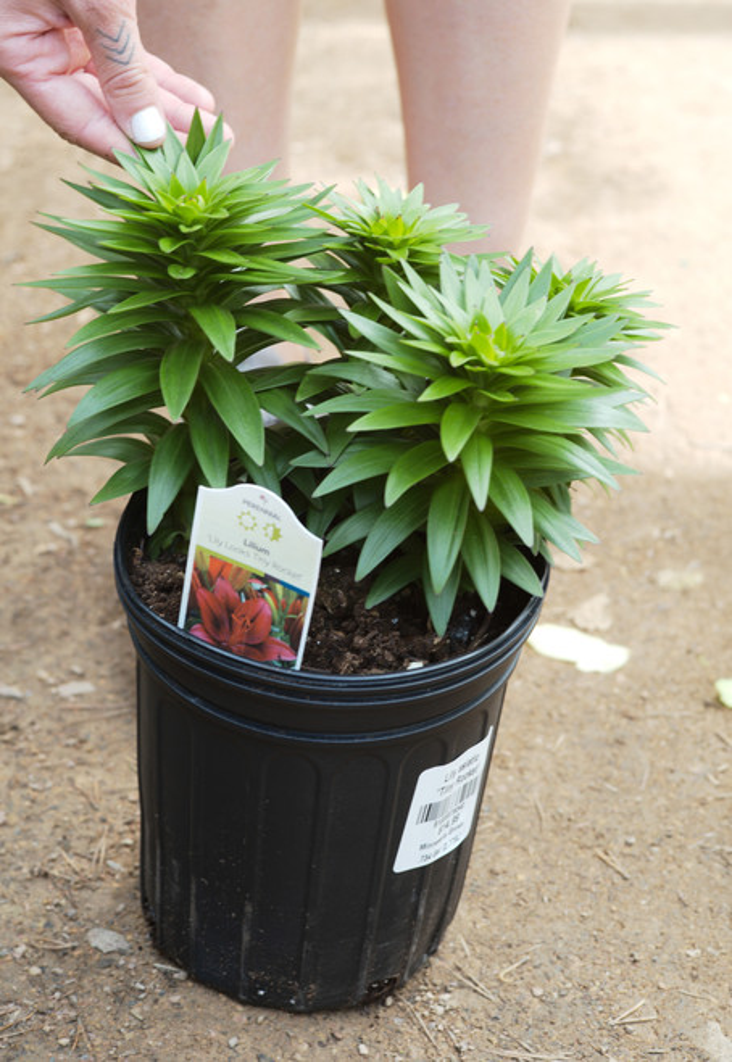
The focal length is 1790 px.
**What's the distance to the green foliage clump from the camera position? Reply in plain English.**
The distance from the camera to the green foliage clump is 0.641 meters.

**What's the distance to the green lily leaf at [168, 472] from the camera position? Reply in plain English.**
The distance from the camera to the green lily leaf at [168, 472] is 0.687 meters.

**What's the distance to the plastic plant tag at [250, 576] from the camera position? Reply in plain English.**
The distance from the camera to the plastic plant tag at [250, 576] is 0.666 meters.

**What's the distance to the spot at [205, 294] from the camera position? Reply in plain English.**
The distance from the camera to the spot at [205, 294] is 0.688 meters.

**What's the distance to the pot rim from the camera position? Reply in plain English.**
The distance from the camera to the pot rim is 0.644 meters.

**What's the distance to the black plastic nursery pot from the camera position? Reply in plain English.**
The distance from the camera to the black plastic nursery pot is 0.688 meters.

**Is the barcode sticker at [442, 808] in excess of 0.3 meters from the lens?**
yes

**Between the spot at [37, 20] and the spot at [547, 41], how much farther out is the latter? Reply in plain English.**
The additional distance from the camera to the spot at [547, 41], beyond the spot at [37, 20], is 0.131 meters.

